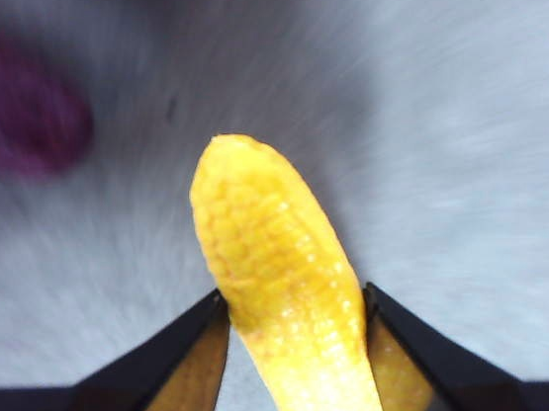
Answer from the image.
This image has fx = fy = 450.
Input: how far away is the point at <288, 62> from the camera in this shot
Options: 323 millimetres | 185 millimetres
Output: 185 millimetres
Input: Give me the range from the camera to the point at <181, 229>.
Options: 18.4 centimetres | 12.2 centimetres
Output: 18.4 centimetres
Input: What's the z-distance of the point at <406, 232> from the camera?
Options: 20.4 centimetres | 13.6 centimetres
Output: 20.4 centimetres
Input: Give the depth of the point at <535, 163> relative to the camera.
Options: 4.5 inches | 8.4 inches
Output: 8.4 inches
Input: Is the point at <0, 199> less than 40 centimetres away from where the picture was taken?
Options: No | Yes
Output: Yes
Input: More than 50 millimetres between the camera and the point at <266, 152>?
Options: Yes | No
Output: Yes
